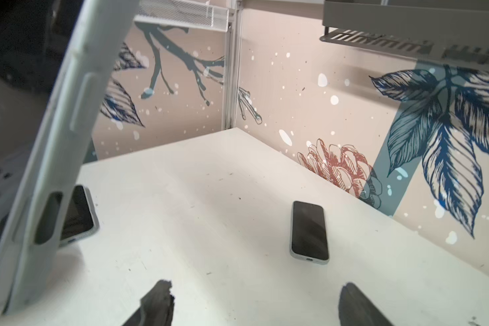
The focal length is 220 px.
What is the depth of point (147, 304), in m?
0.078
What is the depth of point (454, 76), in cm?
42.5
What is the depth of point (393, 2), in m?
0.416
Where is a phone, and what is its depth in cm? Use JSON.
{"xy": [308, 246], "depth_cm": 42.6}
